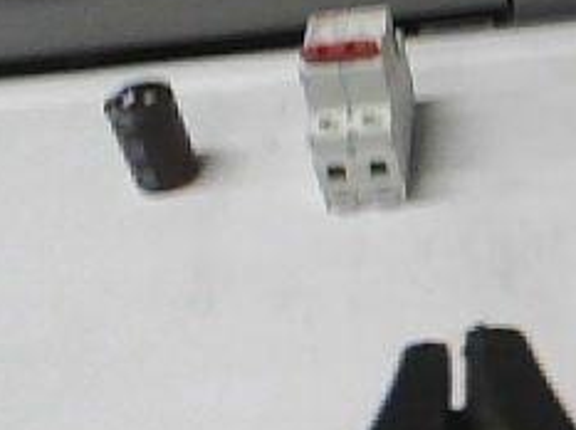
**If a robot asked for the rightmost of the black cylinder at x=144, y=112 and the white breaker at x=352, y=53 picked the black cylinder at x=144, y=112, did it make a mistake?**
yes

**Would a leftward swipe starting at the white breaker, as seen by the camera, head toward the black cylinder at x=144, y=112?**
yes

